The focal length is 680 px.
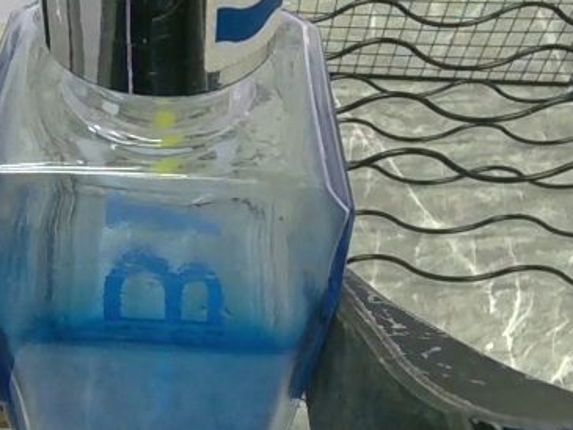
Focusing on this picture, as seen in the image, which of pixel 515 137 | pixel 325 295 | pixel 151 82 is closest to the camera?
pixel 151 82

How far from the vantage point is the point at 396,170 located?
0.480 m

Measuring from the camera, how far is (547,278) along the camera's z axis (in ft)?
1.448

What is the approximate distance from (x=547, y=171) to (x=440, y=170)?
2.90 inches

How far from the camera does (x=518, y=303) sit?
428 mm

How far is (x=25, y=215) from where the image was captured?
0.298ft

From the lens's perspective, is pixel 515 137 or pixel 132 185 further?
pixel 515 137

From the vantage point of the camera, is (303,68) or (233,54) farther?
(303,68)

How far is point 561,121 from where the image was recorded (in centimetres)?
52.7

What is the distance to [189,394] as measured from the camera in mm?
113

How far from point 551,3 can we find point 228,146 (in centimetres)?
59.7

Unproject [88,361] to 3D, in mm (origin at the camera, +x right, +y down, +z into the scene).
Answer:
(-31, 23, 105)

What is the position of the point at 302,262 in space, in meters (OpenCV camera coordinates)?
(0.002, 0.007, 0.102)

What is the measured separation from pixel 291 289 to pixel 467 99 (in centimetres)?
45.8

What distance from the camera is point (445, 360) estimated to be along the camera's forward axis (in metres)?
0.088

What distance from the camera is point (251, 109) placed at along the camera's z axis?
0.101m

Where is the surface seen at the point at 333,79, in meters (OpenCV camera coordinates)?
(0.034, -0.104, 0.523)

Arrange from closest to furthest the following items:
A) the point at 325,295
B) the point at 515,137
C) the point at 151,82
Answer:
the point at 151,82 → the point at 325,295 → the point at 515,137

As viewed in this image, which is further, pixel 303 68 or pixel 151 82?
pixel 303 68

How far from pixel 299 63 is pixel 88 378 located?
6.1cm

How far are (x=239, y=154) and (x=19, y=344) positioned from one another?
0.046 meters

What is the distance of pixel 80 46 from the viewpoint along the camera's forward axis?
84 mm

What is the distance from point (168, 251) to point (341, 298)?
31mm
